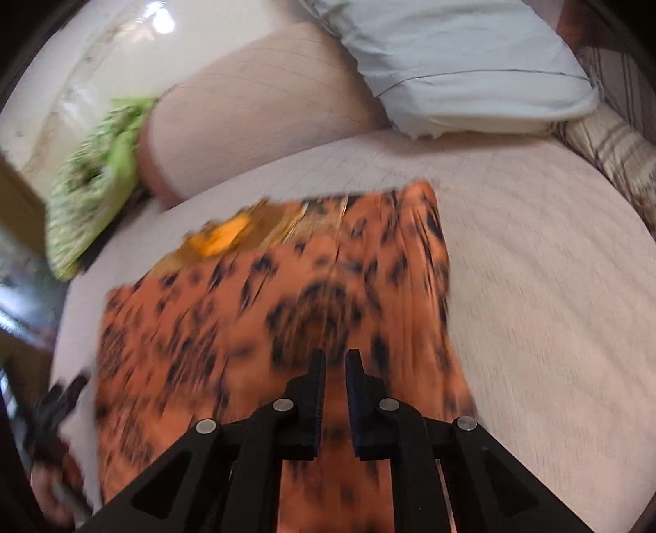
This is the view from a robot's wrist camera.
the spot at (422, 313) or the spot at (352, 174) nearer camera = spot at (422, 313)
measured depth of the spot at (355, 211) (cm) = 25
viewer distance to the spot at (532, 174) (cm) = 23
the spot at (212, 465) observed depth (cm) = 5
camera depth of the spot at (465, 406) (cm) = 14
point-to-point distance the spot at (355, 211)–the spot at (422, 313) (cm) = 13
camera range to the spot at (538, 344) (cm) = 16
